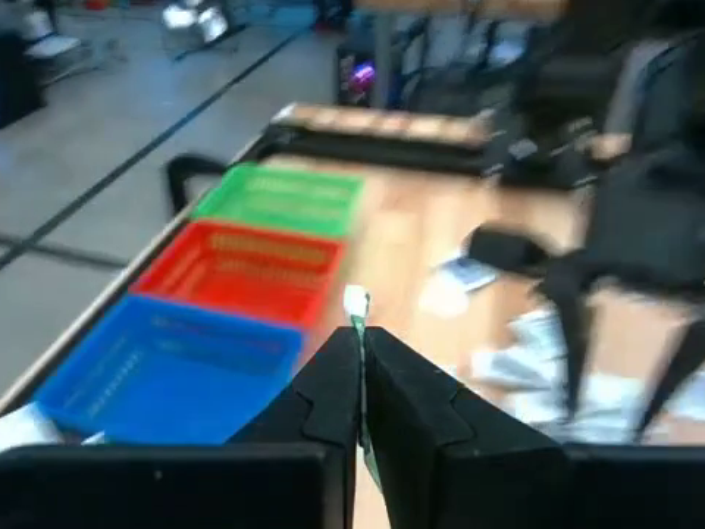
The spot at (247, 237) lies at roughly 45 centimeters from the camera.
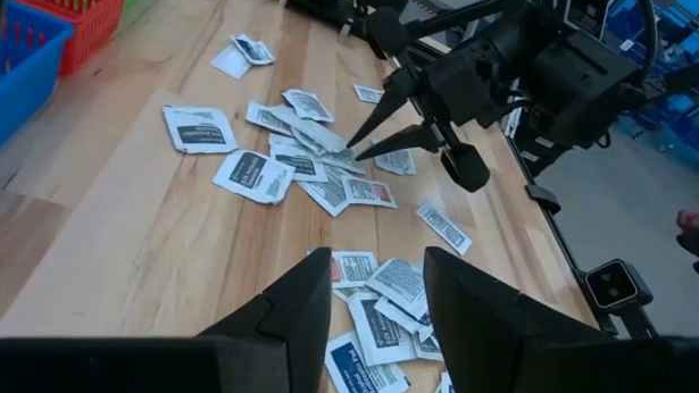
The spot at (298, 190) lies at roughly 32 centimeters from the camera.
